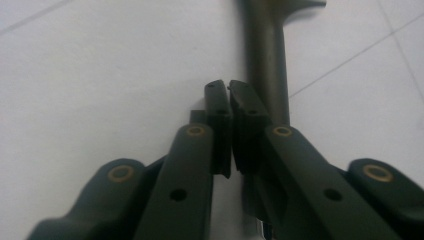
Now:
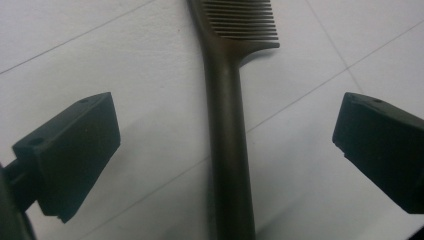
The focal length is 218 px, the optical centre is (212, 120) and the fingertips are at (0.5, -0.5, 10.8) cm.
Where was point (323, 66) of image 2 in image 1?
[367, 30]
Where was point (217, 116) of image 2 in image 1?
[259, 81]
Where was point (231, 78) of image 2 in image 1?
[276, 39]
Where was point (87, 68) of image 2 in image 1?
[110, 24]
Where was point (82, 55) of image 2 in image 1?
[104, 8]
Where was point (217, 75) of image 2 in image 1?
[258, 35]
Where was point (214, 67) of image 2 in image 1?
[255, 27]
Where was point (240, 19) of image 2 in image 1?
out of view
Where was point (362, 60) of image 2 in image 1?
[409, 24]
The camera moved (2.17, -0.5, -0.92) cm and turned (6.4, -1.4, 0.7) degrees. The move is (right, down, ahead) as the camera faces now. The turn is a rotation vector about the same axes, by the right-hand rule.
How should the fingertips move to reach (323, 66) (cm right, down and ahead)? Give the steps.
Match in image 1: (367, 30)
Lens distortion: small
Without the rotation = (367, 30) rotated by (-6.4, 1.4, -0.7) degrees = (368, 54)
Disparity in x = 368 - 323 = 45 px
Pixels from centre = 368 - 212 = 156 px
Depth = (focal length * move right - pixels from centre * move ahead) / disparity = (218 * 2.17 - 156 * (-0.92)) / 45 = (473.06 - (-143.52)) / 45 = 616.58 / 45 = 13.7 cm
Right of the camera = (x - centre x) * depth / focal length = (323 - 212) * 13.7 / 218 = 7.0 cm
Down from the camera = (y - centre y) * depth / focal length = (66 - 120) * 13.7 / 218 = -3.4 cm
From the fingertips = (right, down, depth) - fingertips = (7.0, -3.4, 13.7) - (0.5, -0.5, 10.8) = (6.5, -2.9, 2.9) cm
Would the fingertips close on that exact spot? no
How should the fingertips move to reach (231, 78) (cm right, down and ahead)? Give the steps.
Match in image 1: (276, 39)
Lens distortion: small
Without the rotation = (276, 39) rotated by (-6.4, 1.4, -0.7) degrees = (279, 64)
Disparity in x = 279 - 231 = 48 px
Pixels from centre = 279 - 212 = 67 px
Depth = (focal length * move right - pixels from centre * move ahead) / disparity = (218 * 2.17 - 67 * (-0.92)) / 48 = (473.06 - (-61.64)) / 48 = 534.7 / 48 = 11.1 cm
Right of the camera = (x - centre x) * depth / focal length = (231 - 212) * 11.1 / 218 = 1.0 cm
Down from the camera = (y - centre y) * depth / focal length = (78 - 120) * 11.1 / 218 = -2.1 cm
From the fingertips = (right, down, depth) - fingertips = (1.0, -2.1, 11.1) - (0.5, -0.5, 10.8) = (0.5, -1.6, 0.3) cm
Would the fingertips close on that exact spot? maybe
